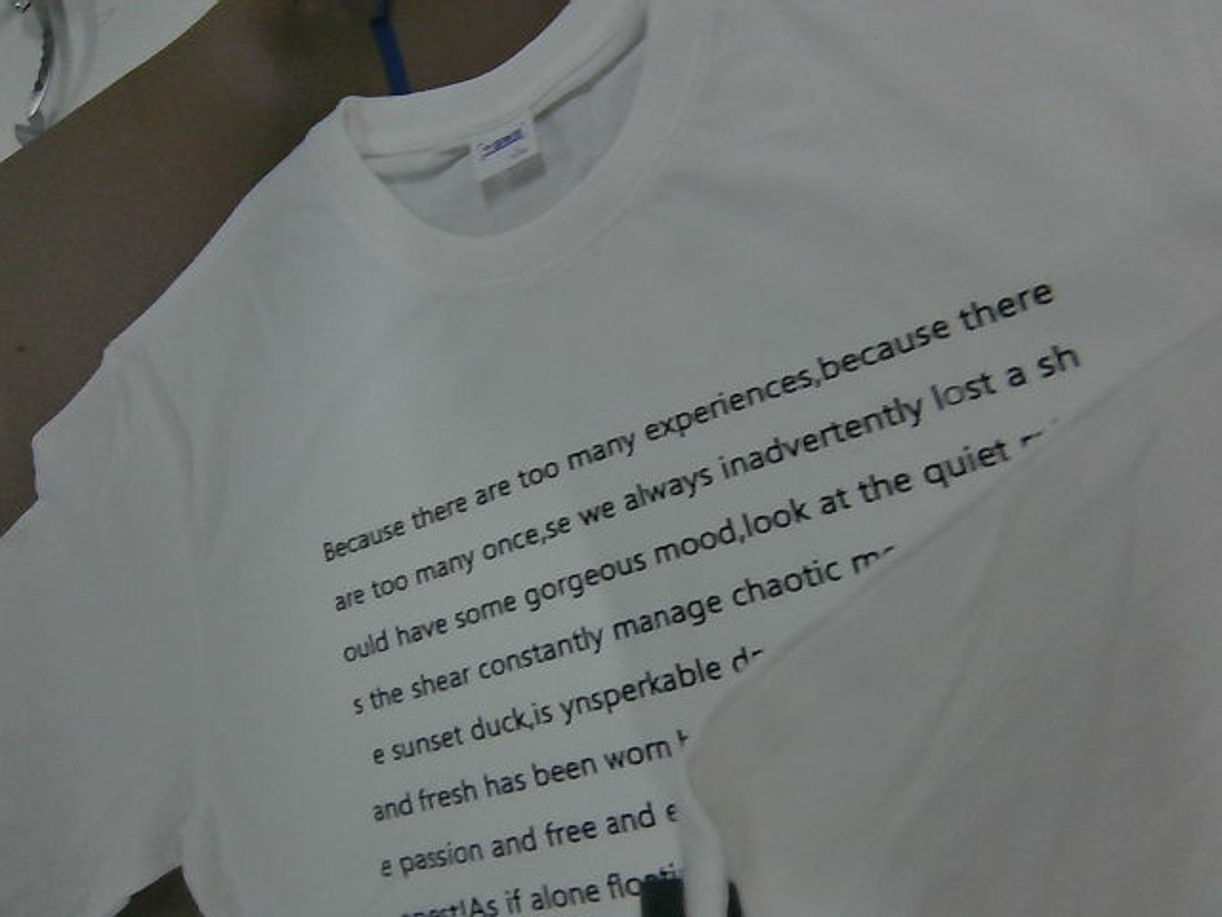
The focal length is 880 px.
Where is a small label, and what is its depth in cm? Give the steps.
Pixel: (510, 144)
Edges: (474, 162), (534, 132)
Span in the image = √((534 - 474)² + (162 - 132)²) = 67 px
True span ≈ 3.0 cm
Distance = focal length · true span / span in the image = 880 · 3.0 / 67 = 39.4 cm
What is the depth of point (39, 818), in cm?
45.8
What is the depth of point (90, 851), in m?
0.440
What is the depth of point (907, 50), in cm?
31.4
